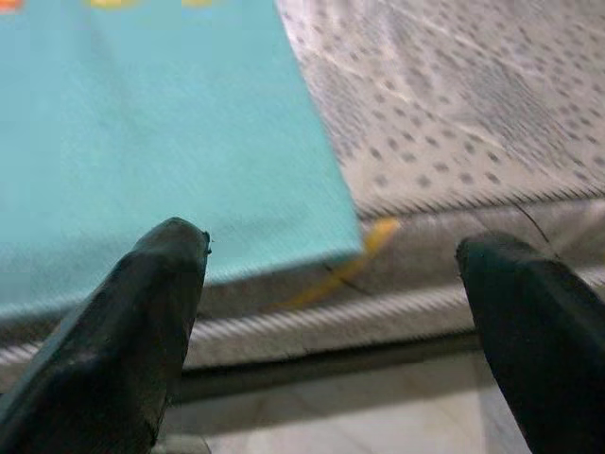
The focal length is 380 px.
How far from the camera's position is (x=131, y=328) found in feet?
0.199

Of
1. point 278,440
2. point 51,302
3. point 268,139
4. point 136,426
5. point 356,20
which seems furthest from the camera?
point 278,440

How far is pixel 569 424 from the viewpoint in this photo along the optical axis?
6.3 cm

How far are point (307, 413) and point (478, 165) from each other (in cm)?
46.1

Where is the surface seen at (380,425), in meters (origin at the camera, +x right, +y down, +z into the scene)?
(0.115, 0.295, 0.568)

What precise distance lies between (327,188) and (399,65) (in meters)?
0.136

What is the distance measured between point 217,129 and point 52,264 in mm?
112

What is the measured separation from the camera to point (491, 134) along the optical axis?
0.261 m

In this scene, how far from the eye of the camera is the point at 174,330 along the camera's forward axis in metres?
0.078

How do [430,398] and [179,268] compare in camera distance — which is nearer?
[179,268]

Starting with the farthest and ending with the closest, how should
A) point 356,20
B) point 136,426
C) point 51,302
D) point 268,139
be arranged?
point 356,20 → point 268,139 → point 51,302 → point 136,426

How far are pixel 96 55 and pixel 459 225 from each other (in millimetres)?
252

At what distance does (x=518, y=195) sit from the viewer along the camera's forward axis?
0.238m

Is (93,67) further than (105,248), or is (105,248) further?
(93,67)

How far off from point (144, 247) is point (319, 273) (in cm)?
14.5

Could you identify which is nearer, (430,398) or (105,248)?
(105,248)

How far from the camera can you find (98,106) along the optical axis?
0.737 ft

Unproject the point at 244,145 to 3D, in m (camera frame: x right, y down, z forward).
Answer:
(-0.034, -0.047, 0.226)

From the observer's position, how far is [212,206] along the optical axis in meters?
0.200

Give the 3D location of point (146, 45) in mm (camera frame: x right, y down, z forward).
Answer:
(-105, -121, 259)

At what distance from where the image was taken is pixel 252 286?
209mm

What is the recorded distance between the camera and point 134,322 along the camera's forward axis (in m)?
0.061

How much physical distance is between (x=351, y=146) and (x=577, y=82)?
0.202 m
